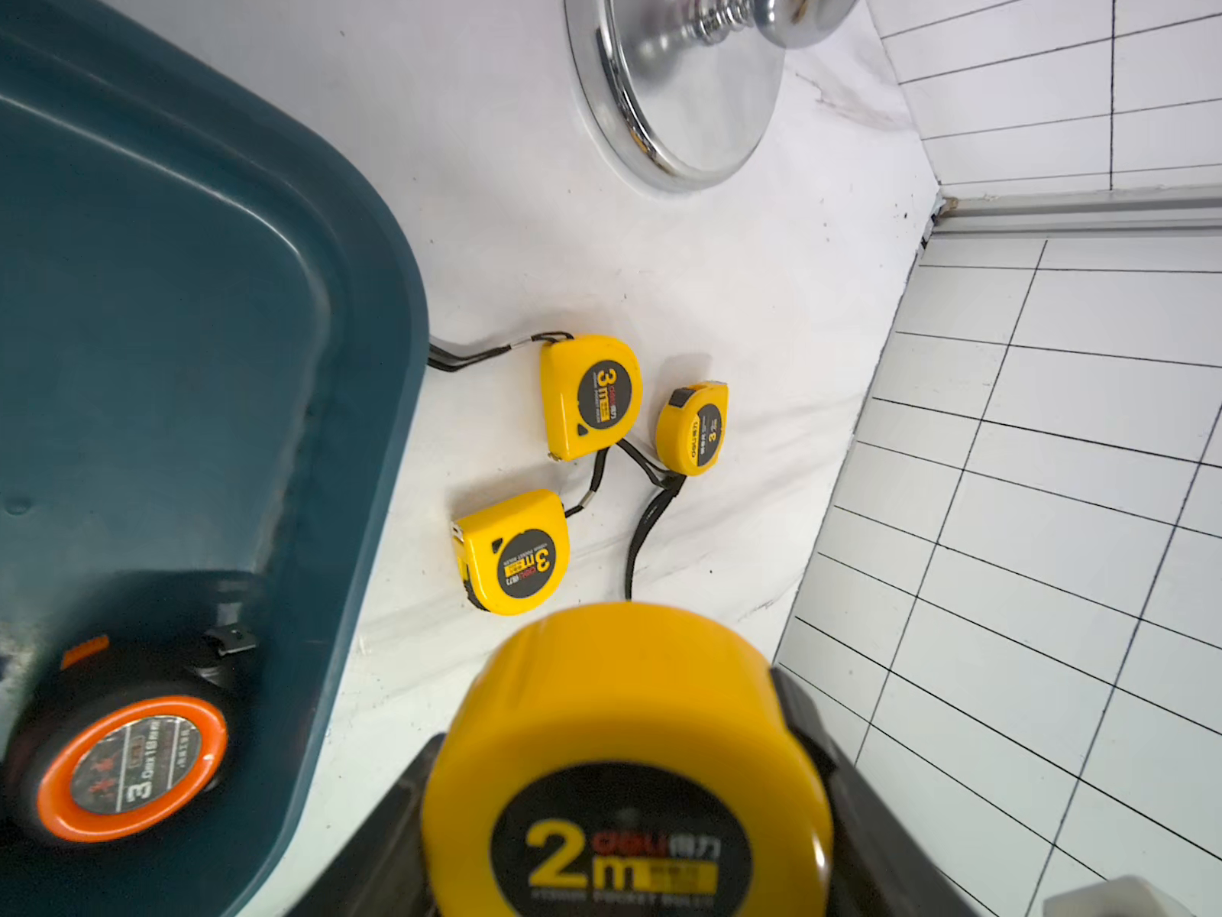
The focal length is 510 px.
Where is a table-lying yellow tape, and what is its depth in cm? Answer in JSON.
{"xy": [593, 398], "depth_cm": 27.0}
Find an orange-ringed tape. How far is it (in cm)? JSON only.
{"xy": [129, 763], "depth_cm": 16.0}
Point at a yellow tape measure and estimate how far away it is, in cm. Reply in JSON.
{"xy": [627, 763], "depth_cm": 6.0}
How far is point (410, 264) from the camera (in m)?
0.15
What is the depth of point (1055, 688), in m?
0.48
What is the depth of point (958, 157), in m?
0.52
